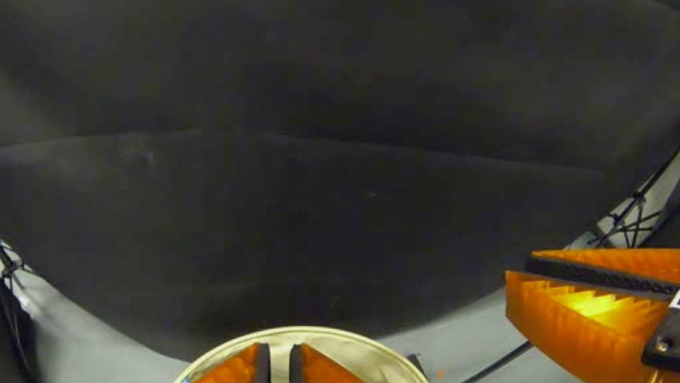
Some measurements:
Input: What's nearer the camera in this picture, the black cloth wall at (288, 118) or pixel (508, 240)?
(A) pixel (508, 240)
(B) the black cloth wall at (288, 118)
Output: B
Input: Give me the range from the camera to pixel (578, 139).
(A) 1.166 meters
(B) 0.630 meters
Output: B
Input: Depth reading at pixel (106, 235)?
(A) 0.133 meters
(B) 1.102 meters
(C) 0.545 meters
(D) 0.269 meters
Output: C
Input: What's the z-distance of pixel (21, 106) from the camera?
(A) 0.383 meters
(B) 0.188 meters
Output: A
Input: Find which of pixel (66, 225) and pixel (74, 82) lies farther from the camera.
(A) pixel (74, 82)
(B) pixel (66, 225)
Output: B
